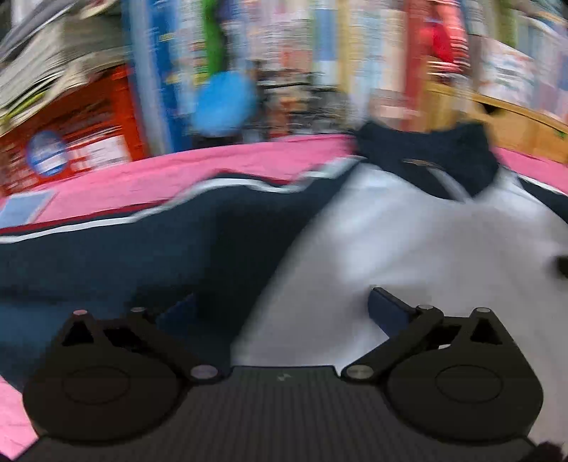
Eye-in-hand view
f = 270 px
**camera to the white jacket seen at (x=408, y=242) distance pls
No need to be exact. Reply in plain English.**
The distance between the lens and the white jacket seen at (x=408, y=242) is 169 millimetres.

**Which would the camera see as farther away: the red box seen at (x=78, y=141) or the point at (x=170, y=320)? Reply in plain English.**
In terms of distance to the camera, between the red box seen at (x=78, y=141) and the point at (x=170, y=320) the larger belongs to the red box seen at (x=78, y=141).

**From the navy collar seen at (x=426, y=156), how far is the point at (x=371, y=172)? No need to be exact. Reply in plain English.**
The vector from the navy collar seen at (x=426, y=156) to the point at (x=371, y=172) has a length of 93 millimetres.

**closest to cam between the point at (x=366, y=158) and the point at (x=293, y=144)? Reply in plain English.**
Between the point at (x=366, y=158) and the point at (x=293, y=144), the one more in the foreground is the point at (x=366, y=158).

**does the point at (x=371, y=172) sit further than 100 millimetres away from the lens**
yes

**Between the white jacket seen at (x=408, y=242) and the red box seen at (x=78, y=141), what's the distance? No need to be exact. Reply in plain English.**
Taking depth into account, the white jacket seen at (x=408, y=242) and the red box seen at (x=78, y=141) are 397 millimetres apart.

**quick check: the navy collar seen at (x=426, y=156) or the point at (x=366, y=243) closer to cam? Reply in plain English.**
Looking at the navy collar seen at (x=426, y=156) and the point at (x=366, y=243), the camera sits closer to the point at (x=366, y=243).

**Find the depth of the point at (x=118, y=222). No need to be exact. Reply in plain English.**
The camera's distance to the point at (x=118, y=222) comes out to 207 millimetres.

